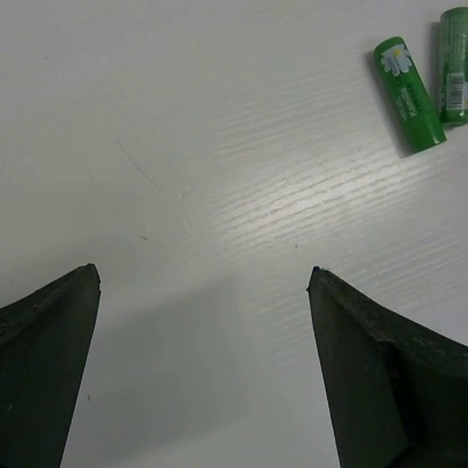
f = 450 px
the green tube at (418, 120) maximum length: 67 millimetres.
the green tube at (418, 120) distance from lens: 261 millimetres.
